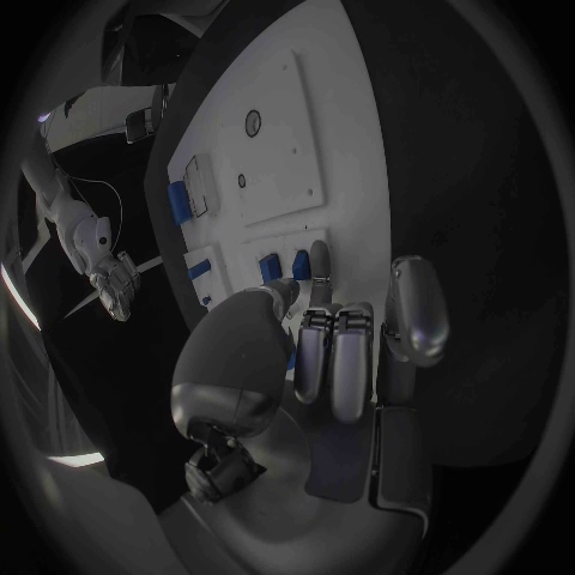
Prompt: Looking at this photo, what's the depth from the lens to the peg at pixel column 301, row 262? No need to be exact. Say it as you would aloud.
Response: Fourteen centimetres

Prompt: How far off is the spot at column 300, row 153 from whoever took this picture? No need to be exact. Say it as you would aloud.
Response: Twelve centimetres

